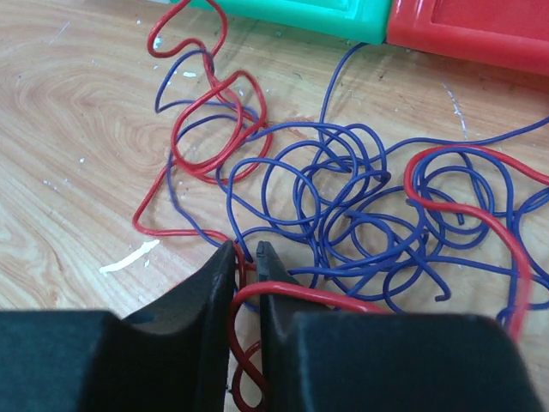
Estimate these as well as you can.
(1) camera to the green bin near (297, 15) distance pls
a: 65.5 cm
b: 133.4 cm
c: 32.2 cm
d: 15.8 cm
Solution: d: 15.8 cm
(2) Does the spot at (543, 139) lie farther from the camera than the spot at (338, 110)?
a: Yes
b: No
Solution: b: No
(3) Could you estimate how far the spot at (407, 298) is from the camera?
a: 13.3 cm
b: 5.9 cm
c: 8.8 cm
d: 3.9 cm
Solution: a: 13.3 cm
